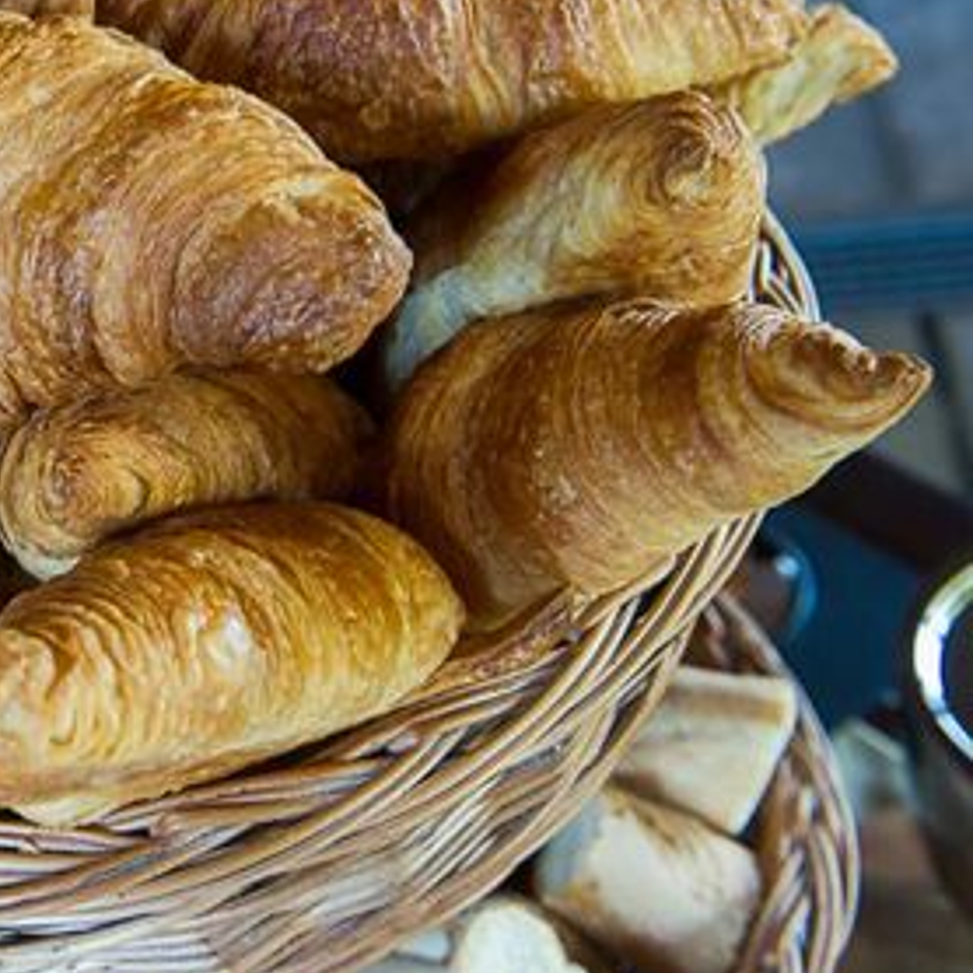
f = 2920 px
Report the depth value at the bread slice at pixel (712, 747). Approx. 88.7 cm.
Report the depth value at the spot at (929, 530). Approx. 98.3 cm.
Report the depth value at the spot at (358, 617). Approx. 73.9 cm.
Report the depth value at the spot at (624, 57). Approx. 84.3 cm.
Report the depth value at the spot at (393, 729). Approx. 75.6 cm.
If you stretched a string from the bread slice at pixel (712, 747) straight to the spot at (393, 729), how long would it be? Approx. 17.2 cm.
